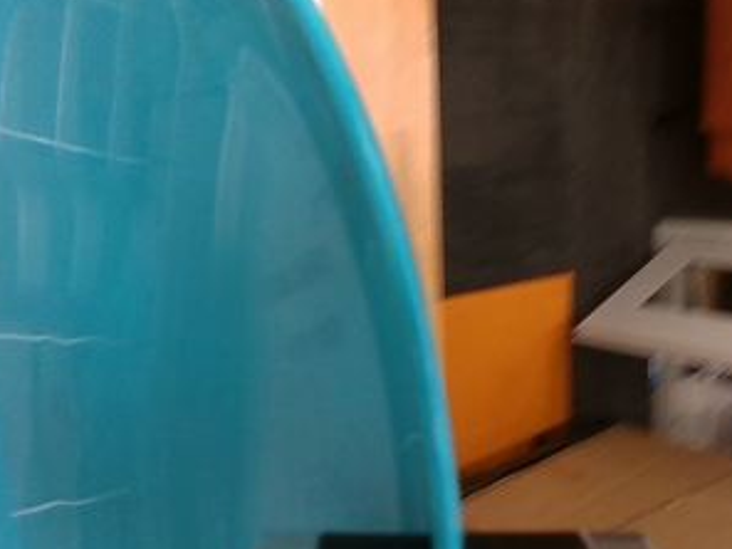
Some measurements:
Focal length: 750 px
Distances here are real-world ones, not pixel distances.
How far is pixel (493, 166) from pixel (466, 362)?
Answer: 0.4 m
Could you estimate how far pixel (582, 72) is from the camera?
Answer: 1.7 m
i need the depth for pixel (478, 374)
Answer: 1.6 m
Guess how far pixel (466, 362) is from the lens.
Answer: 1.6 m
